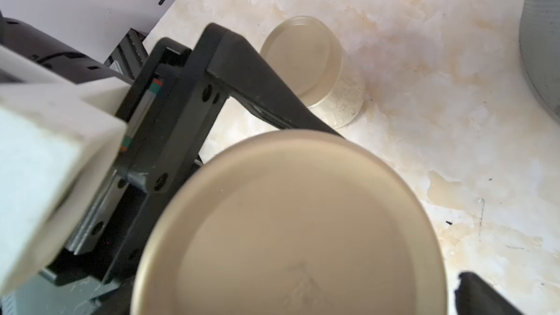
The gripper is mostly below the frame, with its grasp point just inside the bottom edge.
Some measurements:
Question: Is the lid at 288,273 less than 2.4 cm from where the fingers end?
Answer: yes

